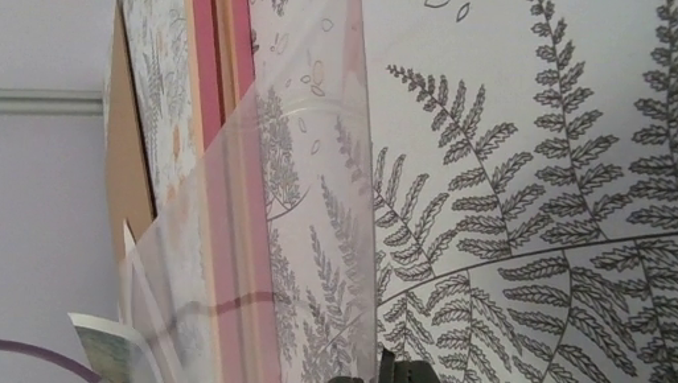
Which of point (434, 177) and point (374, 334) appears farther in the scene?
point (374, 334)

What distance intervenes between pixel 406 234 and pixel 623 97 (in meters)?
0.061

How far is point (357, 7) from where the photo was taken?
5.70 inches

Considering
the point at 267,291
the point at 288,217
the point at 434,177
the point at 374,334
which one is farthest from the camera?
the point at 267,291

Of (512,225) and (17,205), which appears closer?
(512,225)

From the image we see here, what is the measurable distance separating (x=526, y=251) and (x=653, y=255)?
2.4cm

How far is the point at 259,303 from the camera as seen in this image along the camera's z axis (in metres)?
0.221

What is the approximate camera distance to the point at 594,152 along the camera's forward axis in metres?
0.083

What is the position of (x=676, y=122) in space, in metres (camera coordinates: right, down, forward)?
(0.044, -0.009, 0.072)

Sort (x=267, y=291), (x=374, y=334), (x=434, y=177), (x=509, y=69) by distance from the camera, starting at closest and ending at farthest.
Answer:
(x=509, y=69) < (x=434, y=177) < (x=374, y=334) < (x=267, y=291)

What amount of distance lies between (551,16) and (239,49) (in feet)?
0.496

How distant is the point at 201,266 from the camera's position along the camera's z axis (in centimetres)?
28.5

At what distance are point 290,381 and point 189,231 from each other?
5.07 inches

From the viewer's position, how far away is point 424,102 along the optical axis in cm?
12.1

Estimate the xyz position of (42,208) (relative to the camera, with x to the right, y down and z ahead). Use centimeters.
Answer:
(-42.5, 2.4, 82.8)

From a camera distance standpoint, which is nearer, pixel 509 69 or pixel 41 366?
pixel 509 69

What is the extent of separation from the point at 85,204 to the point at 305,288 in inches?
30.09

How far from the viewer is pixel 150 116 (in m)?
0.452

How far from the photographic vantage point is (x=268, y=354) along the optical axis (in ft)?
0.699

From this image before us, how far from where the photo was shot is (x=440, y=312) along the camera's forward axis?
11.9cm

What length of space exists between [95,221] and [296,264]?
752 mm

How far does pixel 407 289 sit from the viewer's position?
131 millimetres

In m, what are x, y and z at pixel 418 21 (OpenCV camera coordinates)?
(0.017, -0.036, 0.122)
